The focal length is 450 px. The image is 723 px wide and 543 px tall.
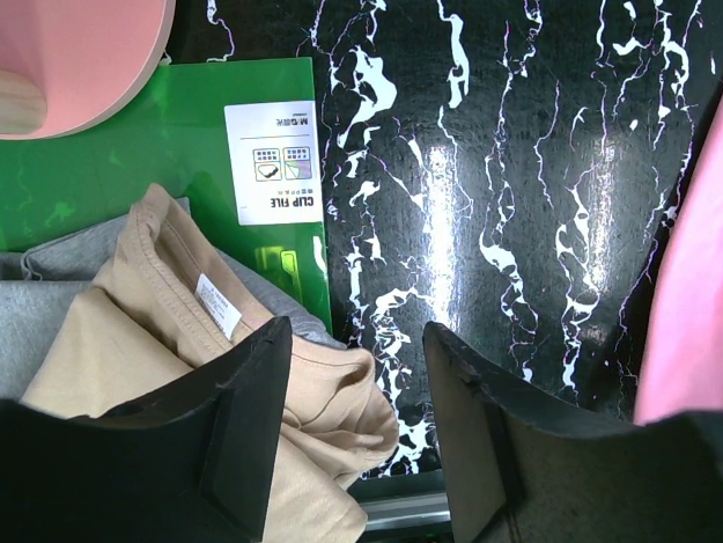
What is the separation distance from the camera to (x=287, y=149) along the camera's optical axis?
26.6cm

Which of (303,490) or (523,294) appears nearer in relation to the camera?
(303,490)

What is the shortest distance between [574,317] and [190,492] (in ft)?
1.059

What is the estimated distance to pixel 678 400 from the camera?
0.352 metres

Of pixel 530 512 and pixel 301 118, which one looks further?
pixel 301 118

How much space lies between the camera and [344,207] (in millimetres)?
293

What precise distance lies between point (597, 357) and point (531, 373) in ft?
0.174

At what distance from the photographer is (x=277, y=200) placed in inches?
10.82

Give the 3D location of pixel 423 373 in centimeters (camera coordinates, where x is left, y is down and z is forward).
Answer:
(-4.6, 7.5, 33.4)

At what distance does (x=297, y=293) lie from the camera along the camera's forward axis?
29.3cm

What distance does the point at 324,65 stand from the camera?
0.878ft

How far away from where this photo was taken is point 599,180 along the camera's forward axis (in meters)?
0.303

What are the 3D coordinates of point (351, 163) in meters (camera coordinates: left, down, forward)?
(0.007, -0.068, 0.286)

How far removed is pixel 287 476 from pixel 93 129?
232 millimetres

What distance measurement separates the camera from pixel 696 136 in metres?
0.300

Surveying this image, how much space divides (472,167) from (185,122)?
0.179 metres

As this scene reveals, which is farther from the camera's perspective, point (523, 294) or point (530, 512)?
point (523, 294)

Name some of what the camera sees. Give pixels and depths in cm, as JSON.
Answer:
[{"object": "green sheet", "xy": [155, 144], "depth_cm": 26.6}]
